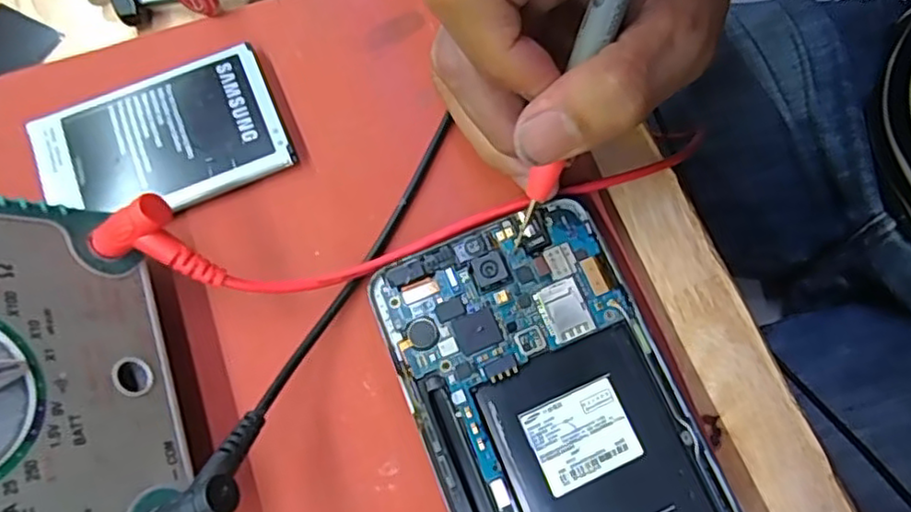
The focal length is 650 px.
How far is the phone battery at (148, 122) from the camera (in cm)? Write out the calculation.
Edges: (41, 191), (275, 103)
Actual span ≈ 8.6 cm
Apparent span = sqrt((275 - 41)^2 + (191 - 103)^2) = 250 px
Distance = focal length * actual span / apparent span = 650 * 8.6 / 250 = 22.4 cm
